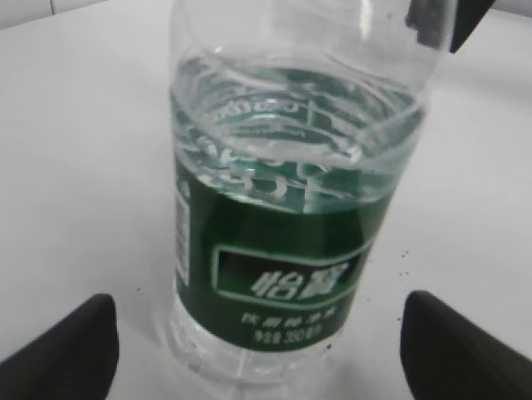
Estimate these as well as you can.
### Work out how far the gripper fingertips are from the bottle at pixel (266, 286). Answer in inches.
0.9 inches away.

